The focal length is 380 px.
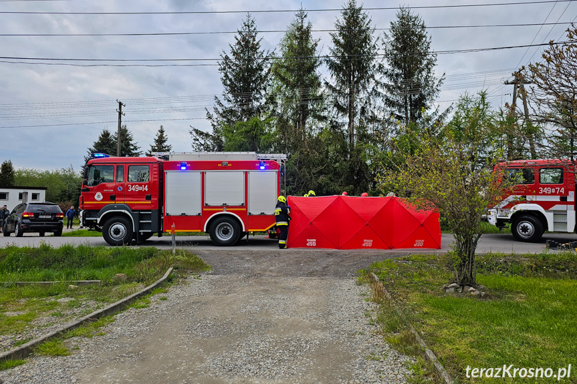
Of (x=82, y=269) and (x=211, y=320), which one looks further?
(x=82, y=269)

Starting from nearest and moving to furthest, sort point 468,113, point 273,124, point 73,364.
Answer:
1. point 73,364
2. point 468,113
3. point 273,124

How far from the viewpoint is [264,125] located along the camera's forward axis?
24359mm

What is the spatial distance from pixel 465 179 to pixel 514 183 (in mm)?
950

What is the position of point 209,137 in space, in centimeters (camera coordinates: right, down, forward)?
(-627, -436, 3008)

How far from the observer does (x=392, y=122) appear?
84.2 feet

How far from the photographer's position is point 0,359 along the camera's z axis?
4.07 m

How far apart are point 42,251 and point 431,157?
35.6 feet

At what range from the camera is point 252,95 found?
29.6 meters

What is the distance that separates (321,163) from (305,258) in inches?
517

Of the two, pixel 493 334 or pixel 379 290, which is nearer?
pixel 493 334

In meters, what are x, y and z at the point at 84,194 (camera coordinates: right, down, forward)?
(-7.30, 0.07, 13.55)

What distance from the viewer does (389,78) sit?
2739 cm

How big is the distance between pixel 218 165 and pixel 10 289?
24.5ft

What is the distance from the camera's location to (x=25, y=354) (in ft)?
14.2

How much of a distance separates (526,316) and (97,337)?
19.4 feet

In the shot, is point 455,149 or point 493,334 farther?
point 455,149

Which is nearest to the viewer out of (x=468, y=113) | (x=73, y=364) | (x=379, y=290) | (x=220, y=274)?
(x=73, y=364)

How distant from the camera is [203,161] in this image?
45.4 ft

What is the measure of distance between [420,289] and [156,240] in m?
12.2

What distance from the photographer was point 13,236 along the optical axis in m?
20.7

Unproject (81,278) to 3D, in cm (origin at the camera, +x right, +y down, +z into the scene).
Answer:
(-475, 199, 868)

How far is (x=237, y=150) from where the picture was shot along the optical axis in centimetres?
2381
